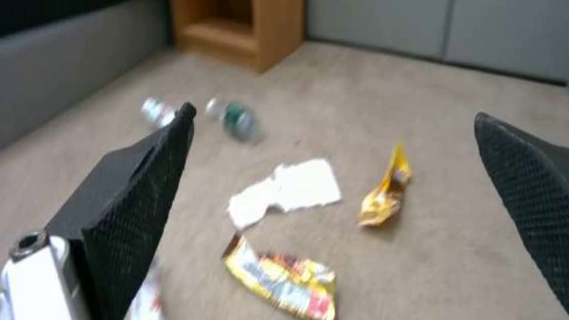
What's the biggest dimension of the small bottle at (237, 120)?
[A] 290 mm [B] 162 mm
[B]
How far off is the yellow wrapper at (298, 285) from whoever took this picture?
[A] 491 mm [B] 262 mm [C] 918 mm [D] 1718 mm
[A]
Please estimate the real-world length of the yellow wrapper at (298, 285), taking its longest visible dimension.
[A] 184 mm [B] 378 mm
[A]
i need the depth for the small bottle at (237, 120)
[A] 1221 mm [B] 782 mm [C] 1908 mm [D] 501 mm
[B]
